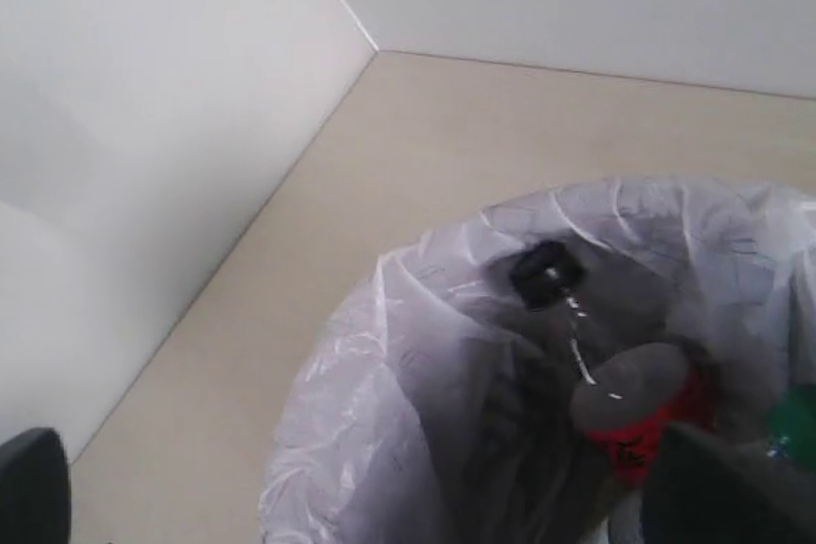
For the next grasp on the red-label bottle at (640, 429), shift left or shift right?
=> right
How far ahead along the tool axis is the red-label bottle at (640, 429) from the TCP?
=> 16.9 cm
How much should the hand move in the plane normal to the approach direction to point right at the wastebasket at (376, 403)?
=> 1.1 cm to the right / 10.4 cm down
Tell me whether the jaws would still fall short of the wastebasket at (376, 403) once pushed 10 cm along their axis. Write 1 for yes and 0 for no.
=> 1
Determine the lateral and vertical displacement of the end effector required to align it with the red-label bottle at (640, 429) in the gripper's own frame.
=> 12.7 cm to the right / 9.5 cm down
